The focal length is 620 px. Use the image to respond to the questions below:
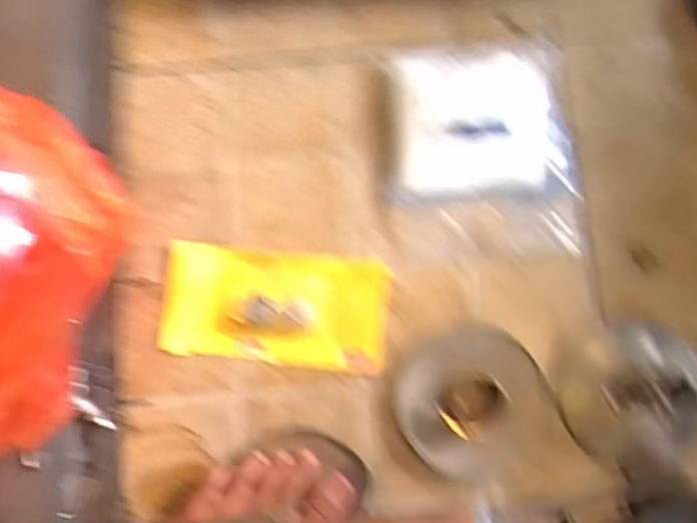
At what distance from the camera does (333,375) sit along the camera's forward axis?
1.667ft

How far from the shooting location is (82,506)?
47.8 cm

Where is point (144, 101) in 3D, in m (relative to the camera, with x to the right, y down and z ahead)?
(-0.186, -0.146, 0.559)

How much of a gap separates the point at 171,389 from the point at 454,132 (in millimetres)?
319

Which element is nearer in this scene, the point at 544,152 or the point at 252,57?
the point at 544,152

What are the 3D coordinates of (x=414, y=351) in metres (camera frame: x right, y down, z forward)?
(0.054, 0.073, 0.505)

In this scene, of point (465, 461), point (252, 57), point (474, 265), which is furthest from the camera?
point (252, 57)

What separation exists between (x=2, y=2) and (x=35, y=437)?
39.0 cm

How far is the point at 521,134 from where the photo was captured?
51.5cm

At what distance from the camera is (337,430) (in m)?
0.50

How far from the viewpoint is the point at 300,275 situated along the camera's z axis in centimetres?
52.1

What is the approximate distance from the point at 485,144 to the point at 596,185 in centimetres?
11.0

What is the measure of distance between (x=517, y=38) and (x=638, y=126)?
0.13 m

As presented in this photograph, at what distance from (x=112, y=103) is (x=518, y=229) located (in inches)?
14.90

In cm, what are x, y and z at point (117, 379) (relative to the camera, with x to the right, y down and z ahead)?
(-19.3, 9.8, 51.0)

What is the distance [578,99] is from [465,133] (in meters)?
0.12

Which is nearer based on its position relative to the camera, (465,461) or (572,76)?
(465,461)

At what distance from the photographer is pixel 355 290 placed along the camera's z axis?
518 millimetres

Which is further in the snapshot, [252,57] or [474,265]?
[252,57]

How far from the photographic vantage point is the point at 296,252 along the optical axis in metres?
0.54

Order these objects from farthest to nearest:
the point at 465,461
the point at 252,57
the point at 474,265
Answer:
1. the point at 252,57
2. the point at 474,265
3. the point at 465,461

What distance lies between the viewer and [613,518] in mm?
473

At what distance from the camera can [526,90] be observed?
0.52 m
